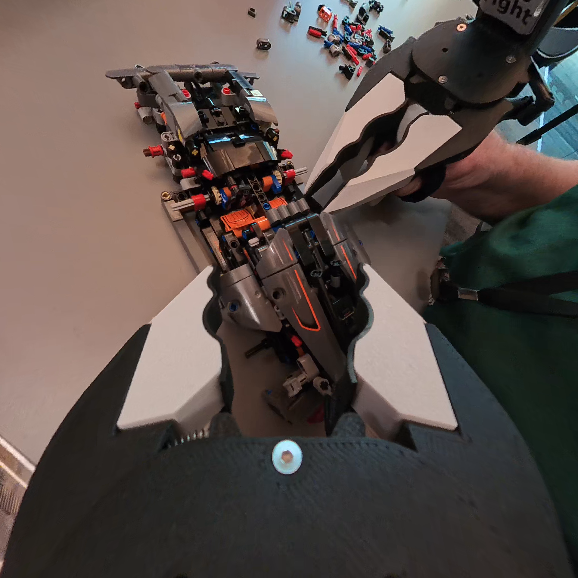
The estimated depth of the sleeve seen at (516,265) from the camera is 19.4 centimeters.
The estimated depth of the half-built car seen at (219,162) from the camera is 16.4 centimeters.
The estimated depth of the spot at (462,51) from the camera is 16.1 centimeters.
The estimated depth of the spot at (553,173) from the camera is 23.3 centimeters.
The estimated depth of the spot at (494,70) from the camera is 15.6 centimeters.
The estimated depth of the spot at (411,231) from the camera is 28.2 centimeters.
